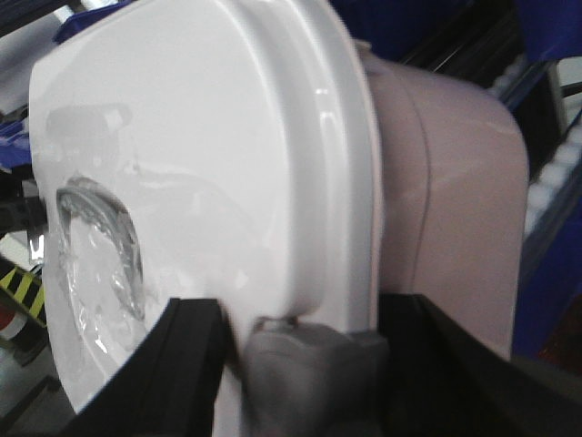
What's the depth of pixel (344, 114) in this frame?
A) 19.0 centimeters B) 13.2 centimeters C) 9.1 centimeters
C

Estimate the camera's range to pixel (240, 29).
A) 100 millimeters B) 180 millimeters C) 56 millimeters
A

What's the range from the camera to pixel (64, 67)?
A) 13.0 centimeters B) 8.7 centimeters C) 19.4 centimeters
C

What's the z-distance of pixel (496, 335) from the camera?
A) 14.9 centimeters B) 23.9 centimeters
A

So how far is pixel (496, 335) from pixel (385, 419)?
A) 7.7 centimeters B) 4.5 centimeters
A

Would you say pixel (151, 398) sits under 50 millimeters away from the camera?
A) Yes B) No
B

